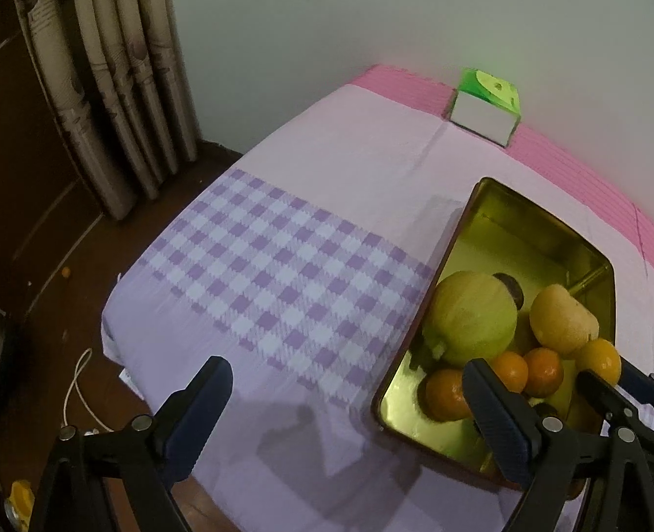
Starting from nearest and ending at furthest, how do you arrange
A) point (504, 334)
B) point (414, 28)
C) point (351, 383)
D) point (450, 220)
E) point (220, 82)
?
point (504, 334) → point (351, 383) → point (450, 220) → point (414, 28) → point (220, 82)

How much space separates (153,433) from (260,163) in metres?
0.28

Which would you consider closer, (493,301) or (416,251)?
(493,301)

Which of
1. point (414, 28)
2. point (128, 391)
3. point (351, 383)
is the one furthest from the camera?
point (128, 391)

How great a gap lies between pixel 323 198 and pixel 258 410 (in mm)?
190

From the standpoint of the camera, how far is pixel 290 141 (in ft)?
1.06

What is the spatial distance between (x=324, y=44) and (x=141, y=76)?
0.56 metres

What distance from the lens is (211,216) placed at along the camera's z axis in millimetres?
262

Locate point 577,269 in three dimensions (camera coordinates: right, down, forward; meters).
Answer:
(0.265, 0.001, 0.237)

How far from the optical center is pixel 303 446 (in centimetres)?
17.1

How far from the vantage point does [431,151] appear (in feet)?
1.08

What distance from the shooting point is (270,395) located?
0.19 m

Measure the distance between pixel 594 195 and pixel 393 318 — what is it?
42.2 centimetres

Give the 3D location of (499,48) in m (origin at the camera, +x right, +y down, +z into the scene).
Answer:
(0.271, -0.359, 0.331)

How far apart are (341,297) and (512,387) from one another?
14.3cm

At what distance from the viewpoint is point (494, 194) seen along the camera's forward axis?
0.816 ft

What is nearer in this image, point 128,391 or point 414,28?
point 414,28

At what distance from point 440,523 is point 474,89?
18.71 inches

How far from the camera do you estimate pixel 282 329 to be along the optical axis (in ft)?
0.70

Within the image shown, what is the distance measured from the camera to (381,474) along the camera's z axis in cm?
16.2

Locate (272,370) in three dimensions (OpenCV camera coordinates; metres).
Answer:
(-0.038, 0.072, 0.197)

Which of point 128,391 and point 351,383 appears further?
point 128,391

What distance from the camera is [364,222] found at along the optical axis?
0.868 ft
